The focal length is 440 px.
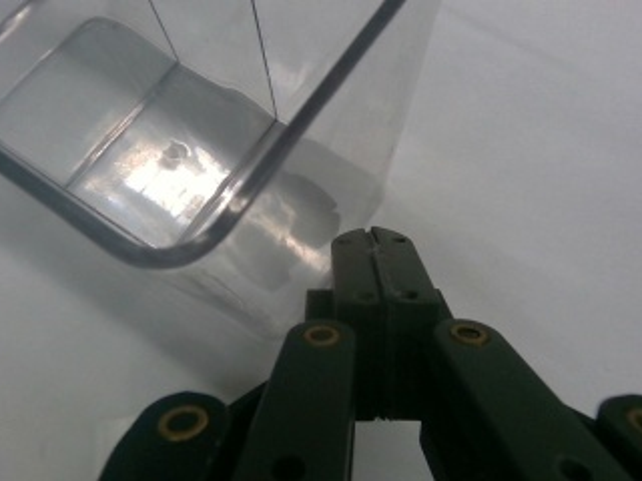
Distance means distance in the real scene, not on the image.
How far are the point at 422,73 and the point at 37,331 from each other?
14.4cm

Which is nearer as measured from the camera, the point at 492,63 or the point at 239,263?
the point at 239,263

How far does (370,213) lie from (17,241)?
0.350 ft

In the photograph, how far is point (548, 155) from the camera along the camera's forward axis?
137 millimetres

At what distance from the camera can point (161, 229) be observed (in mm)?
132

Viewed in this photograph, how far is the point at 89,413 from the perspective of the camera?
4.60 inches

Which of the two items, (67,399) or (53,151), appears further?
(53,151)

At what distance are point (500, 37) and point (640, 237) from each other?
81mm

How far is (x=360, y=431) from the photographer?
0.11 metres

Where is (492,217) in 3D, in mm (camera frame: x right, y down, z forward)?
(52, -7, 131)

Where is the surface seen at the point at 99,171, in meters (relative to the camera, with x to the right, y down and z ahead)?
(-0.070, -0.022, 0.138)

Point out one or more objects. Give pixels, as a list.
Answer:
- clear plastic divided bin [153, 151]

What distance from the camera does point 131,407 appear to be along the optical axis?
117mm

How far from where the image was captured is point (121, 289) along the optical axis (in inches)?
5.00

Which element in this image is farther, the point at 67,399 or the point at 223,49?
the point at 223,49

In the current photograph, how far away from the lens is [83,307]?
4.94 inches

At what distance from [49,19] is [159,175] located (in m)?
0.08

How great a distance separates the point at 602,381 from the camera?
11.6 centimetres
